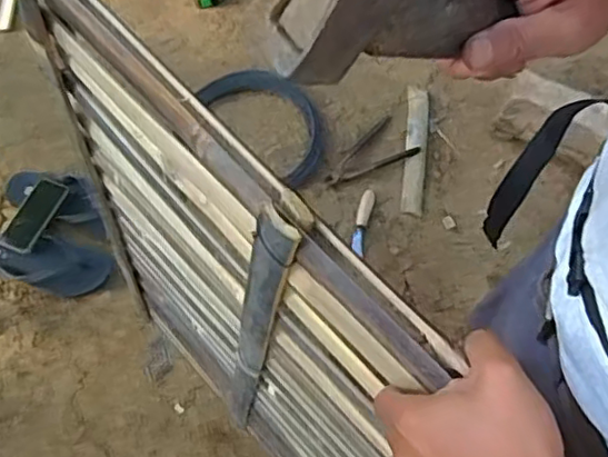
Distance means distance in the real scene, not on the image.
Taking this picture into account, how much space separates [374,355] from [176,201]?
234mm

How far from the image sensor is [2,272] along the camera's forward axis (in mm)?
1323

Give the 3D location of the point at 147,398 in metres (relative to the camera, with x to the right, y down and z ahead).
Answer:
(-0.296, 0.322, 1.273)

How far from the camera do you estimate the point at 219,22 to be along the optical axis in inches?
62.71

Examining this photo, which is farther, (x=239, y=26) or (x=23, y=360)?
(x=239, y=26)

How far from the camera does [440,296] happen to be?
4.471 ft

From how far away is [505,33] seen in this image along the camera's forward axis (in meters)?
0.343

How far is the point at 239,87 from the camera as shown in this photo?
1.469 metres

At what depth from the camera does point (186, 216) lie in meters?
0.587

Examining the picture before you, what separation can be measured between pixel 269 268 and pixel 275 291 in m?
0.038

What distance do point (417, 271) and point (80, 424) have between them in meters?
0.720

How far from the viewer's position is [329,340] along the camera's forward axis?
502mm

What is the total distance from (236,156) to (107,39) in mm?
134

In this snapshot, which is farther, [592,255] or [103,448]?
[103,448]

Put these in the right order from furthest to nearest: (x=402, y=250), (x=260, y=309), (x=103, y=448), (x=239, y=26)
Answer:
(x=239, y=26), (x=402, y=250), (x=103, y=448), (x=260, y=309)

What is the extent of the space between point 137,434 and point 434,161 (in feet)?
2.706

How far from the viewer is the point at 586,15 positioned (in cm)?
34.9

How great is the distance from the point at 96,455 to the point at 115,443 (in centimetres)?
4.0

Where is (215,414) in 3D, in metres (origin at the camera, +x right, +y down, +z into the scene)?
(-0.169, 0.352, 1.277)

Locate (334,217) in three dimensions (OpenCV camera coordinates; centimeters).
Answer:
(6.4, -2.4, 142.4)

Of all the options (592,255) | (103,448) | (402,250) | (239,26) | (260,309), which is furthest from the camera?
(239,26)

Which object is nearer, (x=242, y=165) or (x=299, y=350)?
(x=242, y=165)

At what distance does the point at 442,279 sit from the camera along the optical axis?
1.380 metres
